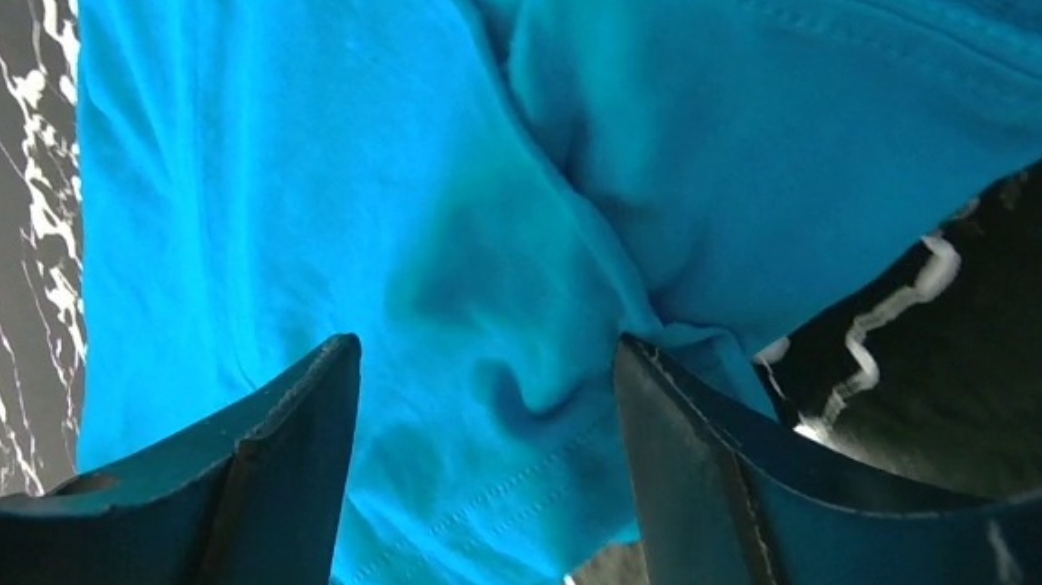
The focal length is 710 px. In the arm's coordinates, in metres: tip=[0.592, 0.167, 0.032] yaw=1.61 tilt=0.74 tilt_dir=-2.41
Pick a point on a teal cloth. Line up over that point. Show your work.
Teal cloth: at (432, 96)
Spot straight below the gripper: (491, 345)
Offset right in the image ~ -0.014 m
Offset up in the image ~ 0.052 m
Image right, in the arm's axes = (cos(yaw), sin(yaw)) = (cos(1.61), sin(1.61)) = (-0.039, 0.999)
Image up, in the arm's axes = (-sin(yaw), cos(yaw)) = (-0.999, -0.039)
Move = offset right * image right + offset up * image up = -0.014 * (-0.039, 0.999) + 0.052 * (-0.999, -0.039) = (-0.051, -0.016) m
New position = tip + move = (0.592, 0.167) + (-0.051, -0.016) = (0.541, 0.151) m
Distance to move = sqrt((-0.051)**2 + (-0.016)**2) = 0.053 m
Lined up already (within 0.02 m)? 0.053 >= 0.02, so no
